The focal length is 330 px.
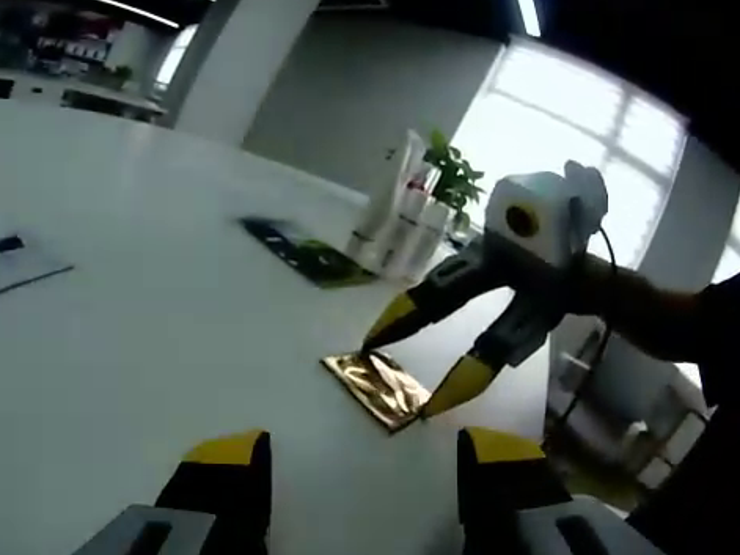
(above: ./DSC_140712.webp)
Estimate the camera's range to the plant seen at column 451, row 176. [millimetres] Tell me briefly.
Estimated at 1052 mm.

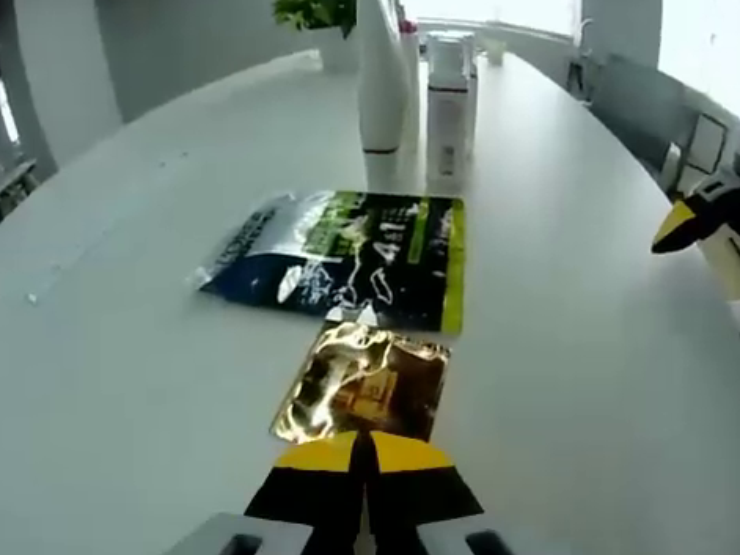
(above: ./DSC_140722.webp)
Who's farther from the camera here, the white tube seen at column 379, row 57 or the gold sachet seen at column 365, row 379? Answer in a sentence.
The white tube is deeper.

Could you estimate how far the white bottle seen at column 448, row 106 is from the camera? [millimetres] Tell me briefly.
197 mm or so.

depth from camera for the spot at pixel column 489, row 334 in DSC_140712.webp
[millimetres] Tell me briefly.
Around 205 mm.

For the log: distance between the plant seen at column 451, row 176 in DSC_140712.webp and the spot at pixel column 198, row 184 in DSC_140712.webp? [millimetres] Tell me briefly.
Best guess: 841 mm.

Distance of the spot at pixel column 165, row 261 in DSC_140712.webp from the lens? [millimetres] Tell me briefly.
Estimated at 202 mm.

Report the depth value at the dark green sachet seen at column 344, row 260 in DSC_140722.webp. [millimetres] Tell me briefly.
Roughly 190 mm.

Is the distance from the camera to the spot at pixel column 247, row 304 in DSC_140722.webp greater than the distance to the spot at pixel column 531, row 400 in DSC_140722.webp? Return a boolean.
true

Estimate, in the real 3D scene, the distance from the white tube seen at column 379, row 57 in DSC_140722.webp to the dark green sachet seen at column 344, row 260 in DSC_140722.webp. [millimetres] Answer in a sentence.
I get 134 mm.

